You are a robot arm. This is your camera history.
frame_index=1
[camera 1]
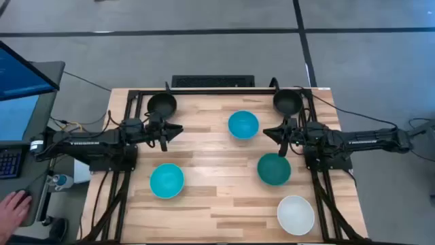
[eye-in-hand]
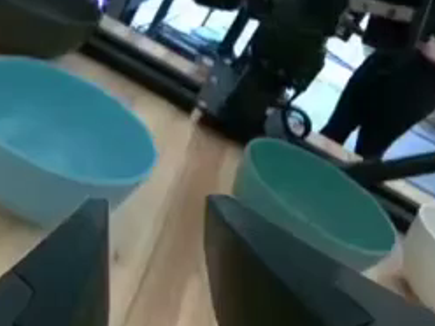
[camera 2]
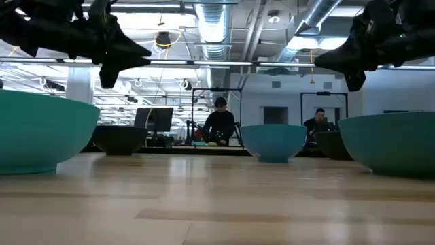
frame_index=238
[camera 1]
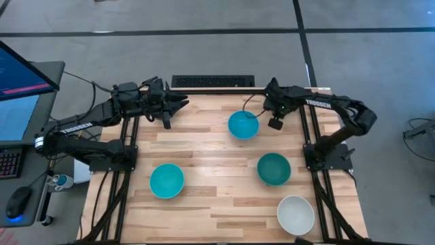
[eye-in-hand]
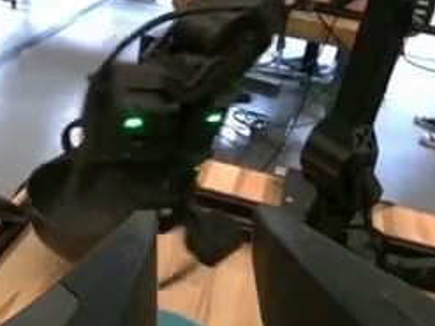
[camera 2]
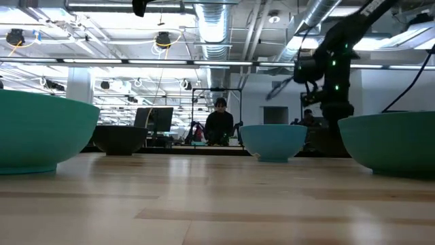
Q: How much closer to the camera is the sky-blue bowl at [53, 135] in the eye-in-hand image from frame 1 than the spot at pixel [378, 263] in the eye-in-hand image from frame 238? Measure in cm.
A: 30.3 centimeters
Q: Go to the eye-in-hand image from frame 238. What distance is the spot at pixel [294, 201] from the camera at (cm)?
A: 81.8 centimeters
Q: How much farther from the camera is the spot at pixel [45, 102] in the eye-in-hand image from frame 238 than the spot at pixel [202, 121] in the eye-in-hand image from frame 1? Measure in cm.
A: 224.8 centimeters
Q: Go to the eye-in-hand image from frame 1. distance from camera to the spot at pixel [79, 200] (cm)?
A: 35.4 centimeters
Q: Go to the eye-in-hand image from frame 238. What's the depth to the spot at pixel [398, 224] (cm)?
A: 85.7 centimeters
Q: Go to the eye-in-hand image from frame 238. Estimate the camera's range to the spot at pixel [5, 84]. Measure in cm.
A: 308.9 centimeters
